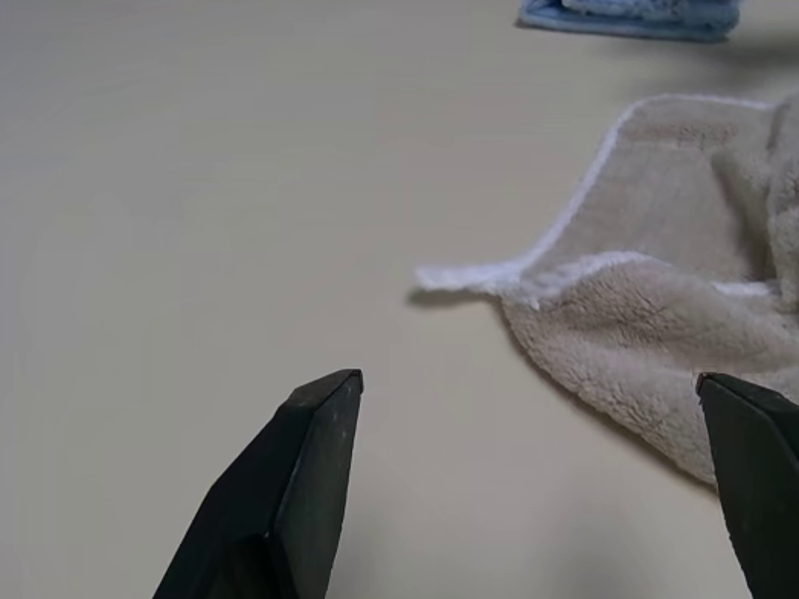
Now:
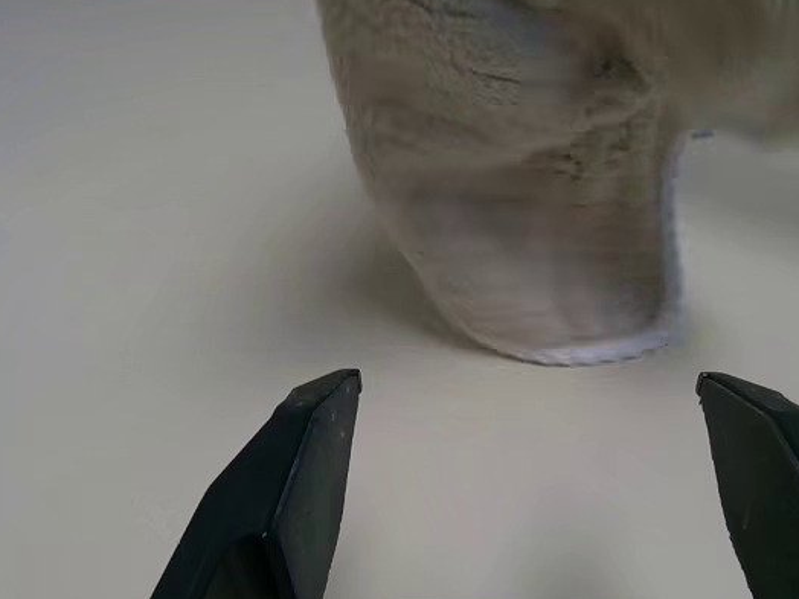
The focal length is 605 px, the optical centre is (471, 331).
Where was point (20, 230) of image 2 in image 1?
[74, 176]
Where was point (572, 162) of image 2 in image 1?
moved
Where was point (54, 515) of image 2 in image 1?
[147, 410]
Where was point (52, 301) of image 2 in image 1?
[114, 235]
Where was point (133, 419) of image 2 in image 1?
[202, 330]
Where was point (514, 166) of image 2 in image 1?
moved
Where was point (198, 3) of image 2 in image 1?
out of view
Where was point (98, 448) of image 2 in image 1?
[175, 356]
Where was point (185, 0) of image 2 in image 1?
out of view
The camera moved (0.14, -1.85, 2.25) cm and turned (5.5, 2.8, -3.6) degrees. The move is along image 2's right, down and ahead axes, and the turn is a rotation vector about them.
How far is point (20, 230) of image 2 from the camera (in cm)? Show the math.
Same point in image 1: (74, 176)
Lens distortion: small
With the camera's turn undone = (74, 176) rotated by (-5.5, -2.8, 3.6) degrees = (49, 207)
Disparity in x = 49 - 20 = 29 px
Pixels from centre = 49 - 471 = -422 px
Depth = (focal length * move right - pixels from centre * move ahead) / disparity = (605 * 0.14 - (-422) * 2.25) / 29 = (84.7 - (-949.5)) / 29 = 1034.2 / 29 = 35.7 cm
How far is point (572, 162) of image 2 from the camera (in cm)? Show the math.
Same point in image 1: it moved, so can't triangulate
Depth by eye ≈ 19.9 cm
